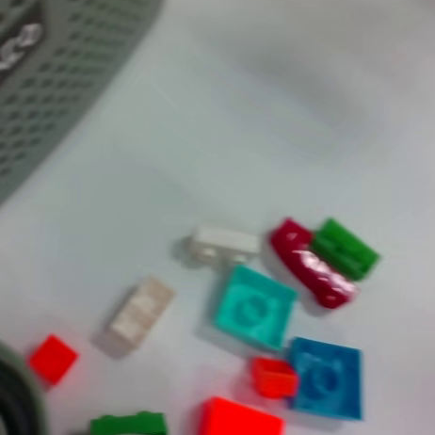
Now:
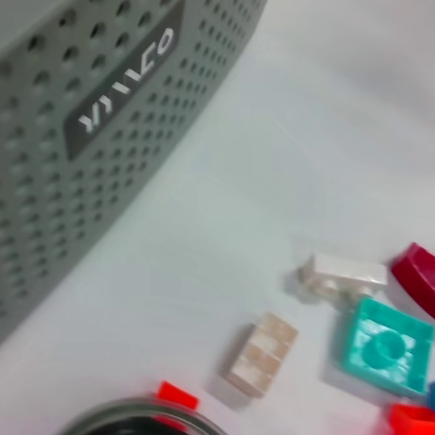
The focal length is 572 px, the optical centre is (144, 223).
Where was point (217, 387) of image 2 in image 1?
[103, 339]
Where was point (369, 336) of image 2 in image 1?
[239, 298]
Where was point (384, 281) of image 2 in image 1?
[257, 251]
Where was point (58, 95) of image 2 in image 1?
out of view
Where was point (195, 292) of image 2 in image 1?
[89, 257]
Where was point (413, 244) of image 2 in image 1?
[287, 218]
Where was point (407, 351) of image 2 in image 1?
[270, 313]
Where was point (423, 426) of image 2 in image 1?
[274, 376]
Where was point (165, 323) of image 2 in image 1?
[59, 284]
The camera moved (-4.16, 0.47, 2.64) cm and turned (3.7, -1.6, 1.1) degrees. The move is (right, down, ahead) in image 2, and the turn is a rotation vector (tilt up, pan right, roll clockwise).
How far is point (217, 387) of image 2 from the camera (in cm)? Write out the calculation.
In image 1: (103, 339)
Lens distortion: small
With the camera's turn undone = (103, 339) rotated by (-3.7, 1.6, -1.1) degrees = (121, 378)
Shift in x = 121 − 217 = -96 px
Pixels from centre = 121 − 144 = -23 px
Depth = (focal length × move right − pixels from centre × move ahead) ÷ shift = (572 × (-4.16) − (-23) × 2.64) ÷ (-96) = (-2379.52 − (-60.72)) ÷ (-96) = -2318.8 ÷ (-96) = 24.2 cm
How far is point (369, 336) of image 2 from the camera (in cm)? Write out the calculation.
In image 1: (239, 298)
Lens distortion: small
With the camera's turn undone = (239, 298) rotated by (-3.7, 1.6, -1.1) degrees = (258, 334)
Shift in x = 258 − 369 = -111 px
Pixels from centre = 258 − 144 = 114 px
Depth = (focal length × move right − pixels from centre × move ahead) ÷ shift = (572 × (-4.16) − 114 × 2.64) ÷ (-111) = (-2379.52 − 300.96) ÷ (-111) = -2680.48 ÷ (-111) = 24.1 cm
